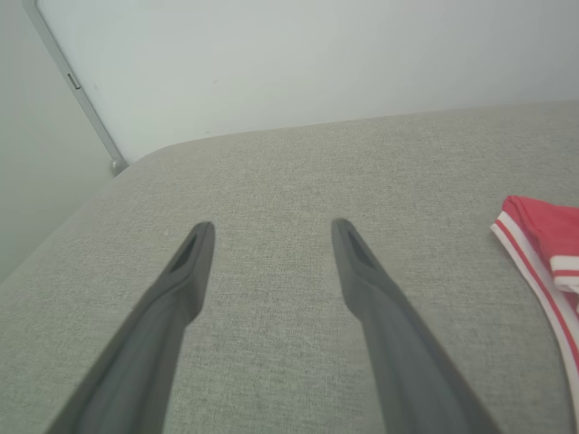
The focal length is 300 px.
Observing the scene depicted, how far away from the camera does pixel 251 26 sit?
21.20 inches

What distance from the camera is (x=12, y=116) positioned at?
1.826 ft

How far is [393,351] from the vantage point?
0.210 feet

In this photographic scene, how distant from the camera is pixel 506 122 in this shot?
1.085 feet

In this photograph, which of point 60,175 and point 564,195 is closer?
point 564,195

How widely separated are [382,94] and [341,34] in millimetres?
136

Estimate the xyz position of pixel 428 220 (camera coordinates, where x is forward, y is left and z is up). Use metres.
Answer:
(0.227, -0.108, -0.002)

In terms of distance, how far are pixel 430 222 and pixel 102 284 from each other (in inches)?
10.82

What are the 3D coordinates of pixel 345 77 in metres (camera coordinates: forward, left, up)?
(0.564, -0.109, 0.274)

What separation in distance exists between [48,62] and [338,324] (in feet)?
2.735

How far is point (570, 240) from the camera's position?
0.523 ft

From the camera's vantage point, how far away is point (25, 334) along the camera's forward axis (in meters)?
0.228

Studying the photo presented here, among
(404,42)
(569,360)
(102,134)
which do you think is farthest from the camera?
(102,134)

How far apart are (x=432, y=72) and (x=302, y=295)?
1.710ft

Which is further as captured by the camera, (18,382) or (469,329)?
(18,382)

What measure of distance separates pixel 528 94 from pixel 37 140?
3.230ft

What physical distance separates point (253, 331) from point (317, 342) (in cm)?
4.1

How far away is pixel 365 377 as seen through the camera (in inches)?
6.18

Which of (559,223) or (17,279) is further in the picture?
(17,279)

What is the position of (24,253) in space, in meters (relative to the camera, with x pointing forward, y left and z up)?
(0.584, 0.544, -0.076)

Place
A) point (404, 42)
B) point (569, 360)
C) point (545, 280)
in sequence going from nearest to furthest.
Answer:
point (569, 360)
point (545, 280)
point (404, 42)

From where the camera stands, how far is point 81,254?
294 millimetres

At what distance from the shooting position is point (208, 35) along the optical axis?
564mm
